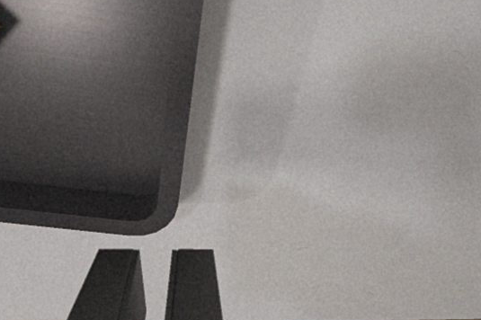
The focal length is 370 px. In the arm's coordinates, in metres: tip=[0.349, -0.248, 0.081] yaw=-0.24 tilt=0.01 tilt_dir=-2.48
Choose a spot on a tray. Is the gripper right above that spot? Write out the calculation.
Tray: at (68, 87)
Going straight down, the gripper lands at: (175, 167)
Offset right in the image ≈ -0.036 m
Offset up in the image ≈ 0.021 m
Image right, in the arm's axes = (cos(yaw), sin(yaw)) = (cos(-0.24), sin(-0.24)) = (0.971, -0.238)
Image up, in the arm's axes = (-sin(yaw), cos(yaw)) = (0.238, 0.971)
Move = offset right × image right + offset up × image up = -0.036 × (0.971, -0.238) + 0.021 × (0.238, 0.971) = (-0.030, 0.029) m
Goal = tip + move = (0.349, -0.248) + (-0.030, 0.029) = (0.319, -0.219) m
Distance to move = √((-0.030)² + 0.029²) = 0.042 m
Lined up (within 0.02 m)? 0.042 ≥ 0.02, so no
